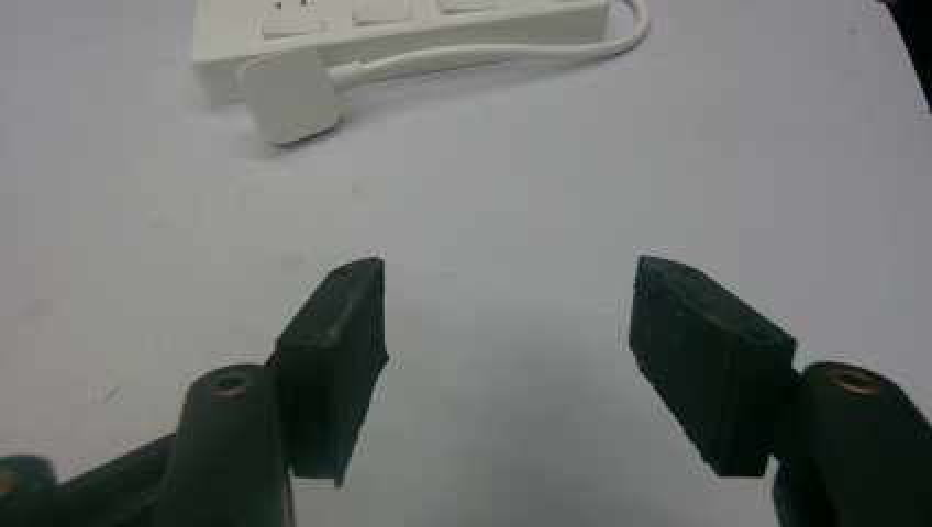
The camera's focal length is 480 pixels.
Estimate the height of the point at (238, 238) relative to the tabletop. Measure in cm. 0.0 cm
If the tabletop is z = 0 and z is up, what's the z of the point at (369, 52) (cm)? 1.6 cm
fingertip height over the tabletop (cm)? 5.3 cm
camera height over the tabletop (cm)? 14.8 cm
